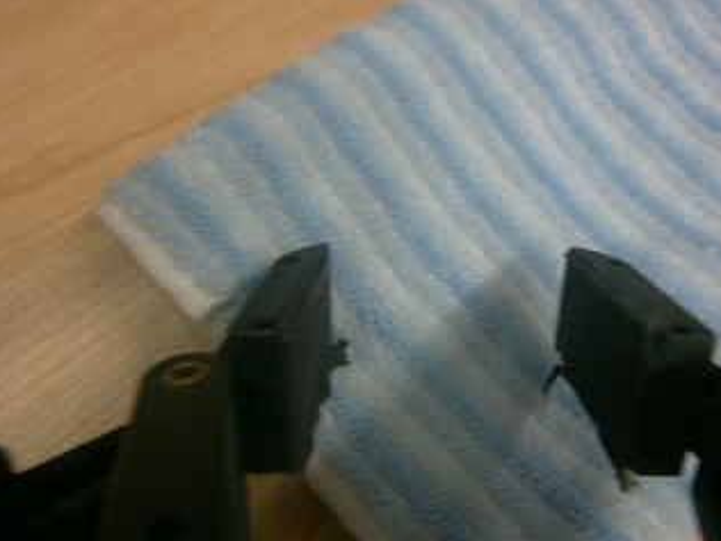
Please report the distance between the lens and point 662,450. Answer in centimeters. 7.1 cm
How far would I have to move to get from point 662,450 to point 427,172 in a straight line, in centimeters? 8.2 cm
Estimate the camera's range to point 322,124. Answer in centimeters. 12.4 cm
Let me know the depth of point 427,172. Answer in centimeters. 12.7 cm
